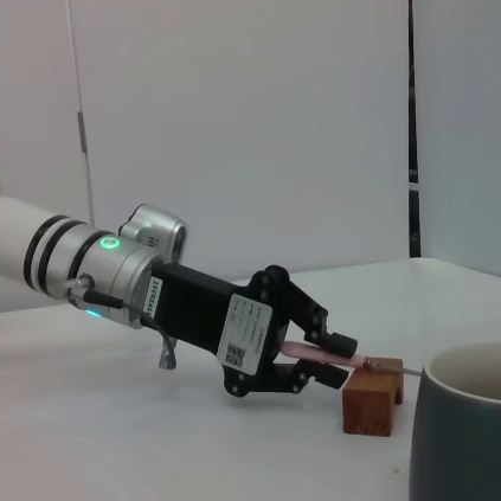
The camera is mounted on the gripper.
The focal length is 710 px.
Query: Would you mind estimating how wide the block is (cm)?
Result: 3.4cm.
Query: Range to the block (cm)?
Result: 43.6cm.
